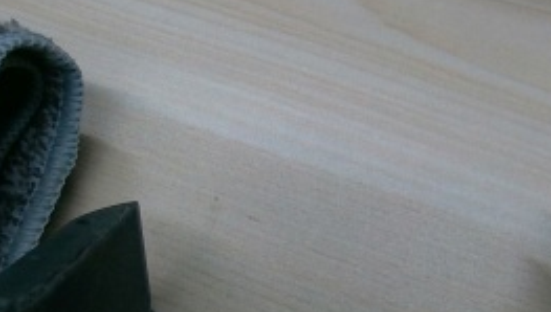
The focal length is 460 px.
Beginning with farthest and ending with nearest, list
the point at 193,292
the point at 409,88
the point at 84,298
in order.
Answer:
the point at 409,88
the point at 193,292
the point at 84,298

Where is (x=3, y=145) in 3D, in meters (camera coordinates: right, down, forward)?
(-0.061, -0.002, 0.108)

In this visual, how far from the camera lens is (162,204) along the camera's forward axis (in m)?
0.110

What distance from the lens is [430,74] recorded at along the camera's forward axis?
124 millimetres

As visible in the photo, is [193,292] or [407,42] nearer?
[193,292]

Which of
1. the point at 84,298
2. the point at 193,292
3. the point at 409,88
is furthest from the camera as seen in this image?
the point at 409,88

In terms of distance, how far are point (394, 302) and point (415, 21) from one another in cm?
8.4

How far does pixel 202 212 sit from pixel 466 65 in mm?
82

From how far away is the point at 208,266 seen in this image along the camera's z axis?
0.101 meters

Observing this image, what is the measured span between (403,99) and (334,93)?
0.019 m

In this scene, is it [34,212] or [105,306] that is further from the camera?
[34,212]

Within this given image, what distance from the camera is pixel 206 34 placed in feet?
0.455

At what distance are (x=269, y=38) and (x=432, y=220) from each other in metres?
0.071

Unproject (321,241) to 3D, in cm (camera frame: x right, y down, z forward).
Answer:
(1.1, 1.9, 10.2)

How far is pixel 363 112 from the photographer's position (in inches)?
4.70

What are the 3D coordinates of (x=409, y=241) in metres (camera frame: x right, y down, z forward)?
(0.030, 0.019, 0.099)

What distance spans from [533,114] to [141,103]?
104mm

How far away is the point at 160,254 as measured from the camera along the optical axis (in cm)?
10.4

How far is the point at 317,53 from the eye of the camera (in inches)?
5.17

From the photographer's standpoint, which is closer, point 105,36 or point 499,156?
point 499,156

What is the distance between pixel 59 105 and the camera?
114 mm

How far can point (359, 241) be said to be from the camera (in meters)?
0.101

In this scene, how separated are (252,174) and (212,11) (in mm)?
59
